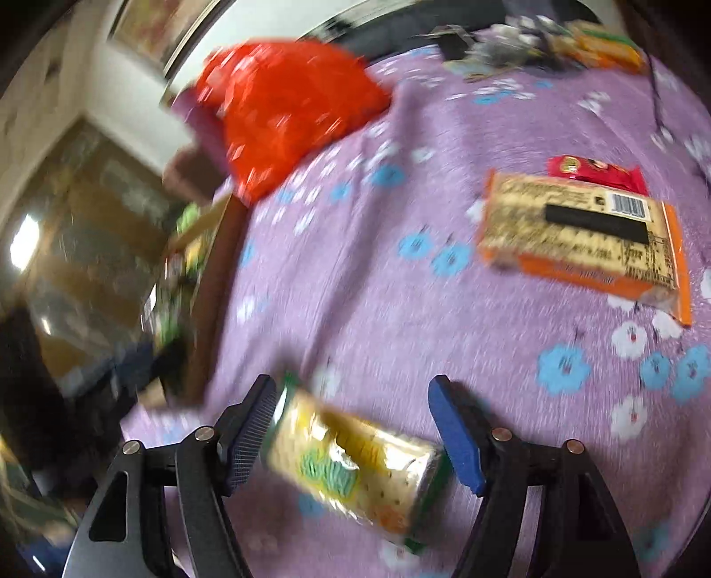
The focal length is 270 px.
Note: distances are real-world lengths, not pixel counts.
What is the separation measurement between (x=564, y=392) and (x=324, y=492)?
0.121 meters

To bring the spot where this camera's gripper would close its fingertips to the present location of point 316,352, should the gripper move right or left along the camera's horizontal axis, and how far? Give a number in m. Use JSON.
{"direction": "left", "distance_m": 0.024}

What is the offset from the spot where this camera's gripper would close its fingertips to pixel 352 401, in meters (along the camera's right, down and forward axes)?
(0.000, 0.016, 0.018)

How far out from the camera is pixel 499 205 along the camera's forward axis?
124mm

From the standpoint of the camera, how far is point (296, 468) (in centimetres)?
12.5

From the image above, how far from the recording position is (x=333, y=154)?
0.948 feet

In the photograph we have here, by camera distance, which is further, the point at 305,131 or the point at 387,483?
the point at 305,131

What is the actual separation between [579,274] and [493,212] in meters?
0.055

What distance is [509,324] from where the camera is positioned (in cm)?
11.7

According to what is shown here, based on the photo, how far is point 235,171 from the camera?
330 millimetres

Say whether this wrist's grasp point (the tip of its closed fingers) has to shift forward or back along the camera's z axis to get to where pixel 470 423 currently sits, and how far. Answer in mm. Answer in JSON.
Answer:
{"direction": "back", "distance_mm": 47}

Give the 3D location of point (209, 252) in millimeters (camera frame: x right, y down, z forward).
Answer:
(-164, -63, 282)

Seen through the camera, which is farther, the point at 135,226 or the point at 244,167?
the point at 135,226

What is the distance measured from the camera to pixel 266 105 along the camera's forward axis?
0.257 metres

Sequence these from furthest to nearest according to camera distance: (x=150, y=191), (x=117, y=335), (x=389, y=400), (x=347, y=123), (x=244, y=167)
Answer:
(x=150, y=191) > (x=117, y=335) > (x=244, y=167) > (x=347, y=123) > (x=389, y=400)

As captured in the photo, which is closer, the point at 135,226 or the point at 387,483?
the point at 387,483

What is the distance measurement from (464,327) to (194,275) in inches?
11.99

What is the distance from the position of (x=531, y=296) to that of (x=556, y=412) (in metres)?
0.058

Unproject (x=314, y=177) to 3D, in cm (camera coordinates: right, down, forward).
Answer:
(-4.2, -15.0, 29.1)

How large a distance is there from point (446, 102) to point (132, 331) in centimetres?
340.7

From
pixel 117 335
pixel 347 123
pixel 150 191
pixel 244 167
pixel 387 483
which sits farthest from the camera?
pixel 150 191

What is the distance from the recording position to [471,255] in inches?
5.67

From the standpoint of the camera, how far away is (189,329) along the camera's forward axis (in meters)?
0.236

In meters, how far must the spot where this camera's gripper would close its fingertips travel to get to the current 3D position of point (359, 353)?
0.031

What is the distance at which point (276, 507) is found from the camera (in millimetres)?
138

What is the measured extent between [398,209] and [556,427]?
17.2cm

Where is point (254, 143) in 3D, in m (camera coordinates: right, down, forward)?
(-0.127, -0.215, 0.297)
